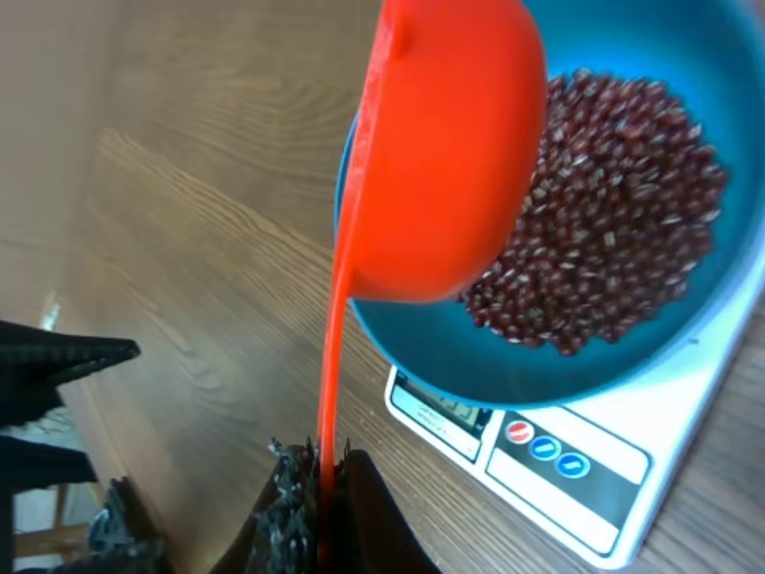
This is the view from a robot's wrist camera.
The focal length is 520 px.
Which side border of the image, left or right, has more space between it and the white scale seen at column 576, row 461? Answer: Left.
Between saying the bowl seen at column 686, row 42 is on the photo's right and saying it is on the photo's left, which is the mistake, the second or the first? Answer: The second.
